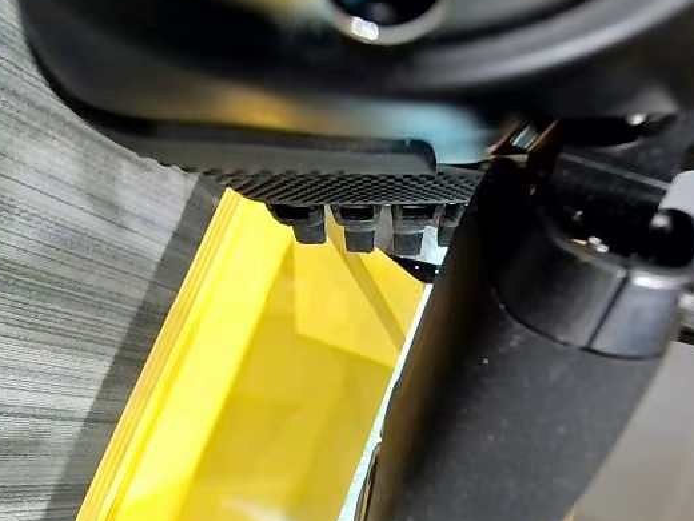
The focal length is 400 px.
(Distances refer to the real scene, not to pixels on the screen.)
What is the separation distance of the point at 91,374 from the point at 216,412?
205mm

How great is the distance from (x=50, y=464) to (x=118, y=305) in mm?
229

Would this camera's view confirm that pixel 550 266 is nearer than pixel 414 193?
Yes

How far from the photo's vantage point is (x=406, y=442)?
0.08m

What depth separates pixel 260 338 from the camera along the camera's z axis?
535 mm

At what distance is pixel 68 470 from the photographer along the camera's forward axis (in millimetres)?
597

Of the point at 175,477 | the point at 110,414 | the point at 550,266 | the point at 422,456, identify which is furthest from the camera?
the point at 110,414

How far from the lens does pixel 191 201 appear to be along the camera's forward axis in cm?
63.1

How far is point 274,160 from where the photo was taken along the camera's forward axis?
0.07 meters

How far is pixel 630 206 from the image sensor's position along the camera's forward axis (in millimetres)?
56

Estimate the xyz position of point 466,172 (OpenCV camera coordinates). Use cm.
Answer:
(2.3, -1.7, 7.5)

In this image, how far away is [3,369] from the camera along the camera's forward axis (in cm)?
53.1

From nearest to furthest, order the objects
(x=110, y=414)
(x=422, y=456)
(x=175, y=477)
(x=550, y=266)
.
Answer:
(x=550, y=266) → (x=422, y=456) → (x=175, y=477) → (x=110, y=414)

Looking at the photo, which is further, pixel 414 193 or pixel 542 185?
pixel 414 193

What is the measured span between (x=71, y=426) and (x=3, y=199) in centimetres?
30.8

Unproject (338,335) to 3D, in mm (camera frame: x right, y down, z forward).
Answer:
(-12, 116, 621)

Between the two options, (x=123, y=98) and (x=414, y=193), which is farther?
(x=414, y=193)

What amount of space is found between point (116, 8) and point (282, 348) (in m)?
0.54

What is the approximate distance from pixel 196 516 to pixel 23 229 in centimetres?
40.8

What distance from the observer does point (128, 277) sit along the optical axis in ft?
1.97

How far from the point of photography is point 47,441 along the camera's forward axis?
0.57 meters

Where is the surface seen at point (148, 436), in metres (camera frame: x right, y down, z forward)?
(-0.219, 0.196, 0.472)

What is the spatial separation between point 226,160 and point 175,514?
582 mm
